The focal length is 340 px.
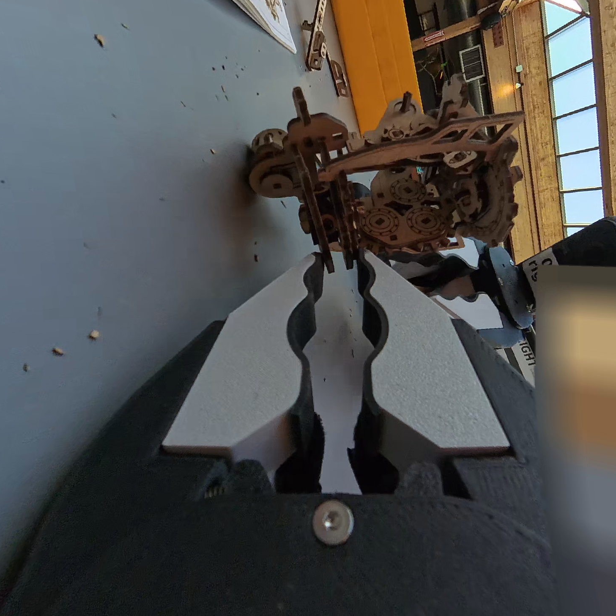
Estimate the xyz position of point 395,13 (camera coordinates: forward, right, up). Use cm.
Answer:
(45.5, 12.7, 43.0)

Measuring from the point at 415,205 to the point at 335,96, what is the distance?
313 millimetres

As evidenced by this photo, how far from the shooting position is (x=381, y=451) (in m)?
0.08

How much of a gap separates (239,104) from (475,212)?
0.12m

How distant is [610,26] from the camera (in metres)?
2.96

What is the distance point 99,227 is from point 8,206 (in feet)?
0.06

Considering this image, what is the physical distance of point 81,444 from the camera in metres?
0.08

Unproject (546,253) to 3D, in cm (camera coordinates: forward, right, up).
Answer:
(25.0, 19.1, 4.4)

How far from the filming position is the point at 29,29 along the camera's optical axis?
0.256 ft

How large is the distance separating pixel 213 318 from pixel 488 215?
11.8 cm

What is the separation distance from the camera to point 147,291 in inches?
3.84

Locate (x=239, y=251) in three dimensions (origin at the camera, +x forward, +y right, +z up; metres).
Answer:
(0.144, -0.028, 0.024)

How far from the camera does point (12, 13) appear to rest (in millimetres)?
75

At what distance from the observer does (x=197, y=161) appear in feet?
0.42

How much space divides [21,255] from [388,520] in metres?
0.08

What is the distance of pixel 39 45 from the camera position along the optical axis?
0.08 metres

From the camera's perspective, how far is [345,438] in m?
0.23

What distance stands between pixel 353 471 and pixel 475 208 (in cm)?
18.2
